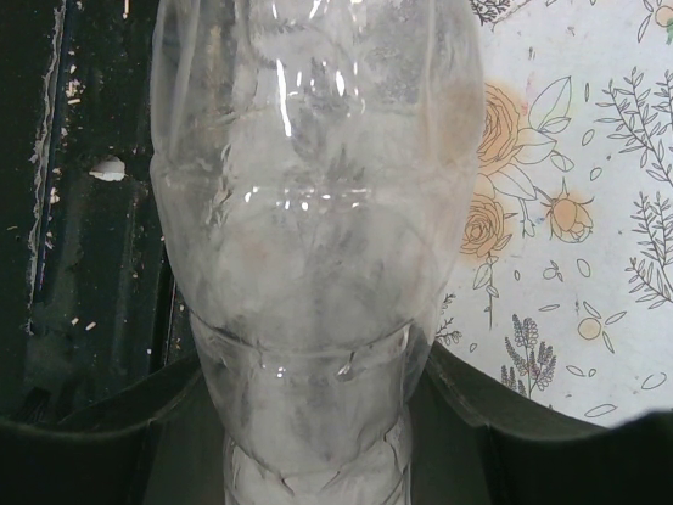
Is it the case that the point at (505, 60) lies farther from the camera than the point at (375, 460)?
yes
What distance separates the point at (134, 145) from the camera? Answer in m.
0.225 m
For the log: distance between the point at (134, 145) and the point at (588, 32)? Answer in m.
0.207 m
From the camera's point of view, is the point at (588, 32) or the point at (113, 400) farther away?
the point at (588, 32)
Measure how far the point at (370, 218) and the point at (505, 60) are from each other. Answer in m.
0.172 m
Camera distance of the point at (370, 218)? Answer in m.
0.067 m
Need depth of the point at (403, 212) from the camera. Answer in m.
0.069 m
